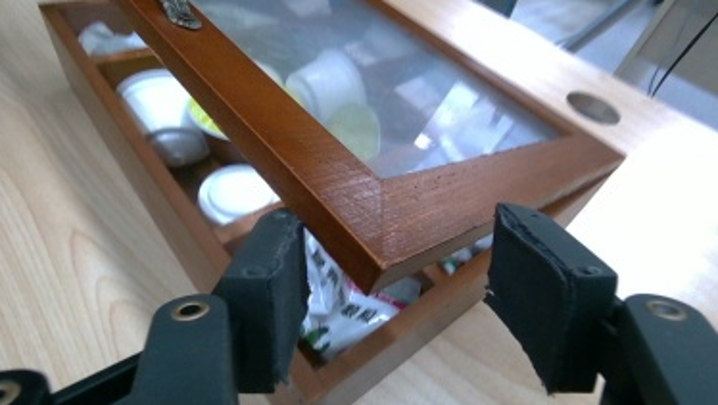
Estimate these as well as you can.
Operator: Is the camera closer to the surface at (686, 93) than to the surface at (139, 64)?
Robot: no
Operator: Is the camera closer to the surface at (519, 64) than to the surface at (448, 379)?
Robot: no
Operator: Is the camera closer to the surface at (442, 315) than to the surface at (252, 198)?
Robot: yes
